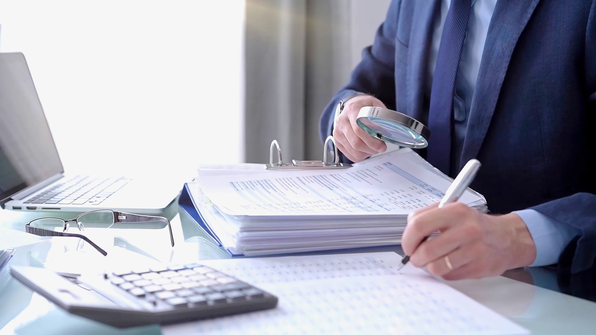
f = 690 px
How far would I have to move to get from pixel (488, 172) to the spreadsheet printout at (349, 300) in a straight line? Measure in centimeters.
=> Approximately 37.8 cm
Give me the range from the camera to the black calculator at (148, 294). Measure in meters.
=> Approximately 0.442 m
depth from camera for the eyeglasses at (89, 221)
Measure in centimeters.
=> Approximately 72.7 cm
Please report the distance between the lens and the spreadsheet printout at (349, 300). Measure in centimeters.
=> Approximately 46.4 cm
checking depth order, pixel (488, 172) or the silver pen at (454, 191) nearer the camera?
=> The silver pen at (454, 191)
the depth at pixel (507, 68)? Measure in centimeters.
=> Approximately 73.5 cm
